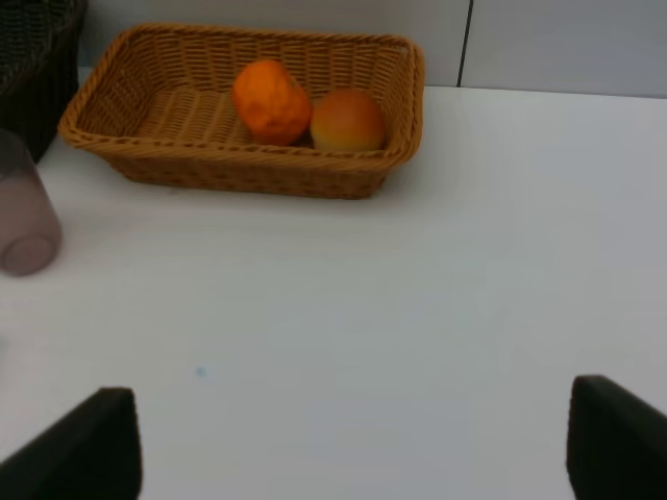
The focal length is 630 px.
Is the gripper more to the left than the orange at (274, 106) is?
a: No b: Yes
a
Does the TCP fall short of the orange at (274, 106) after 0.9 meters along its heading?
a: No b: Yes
a
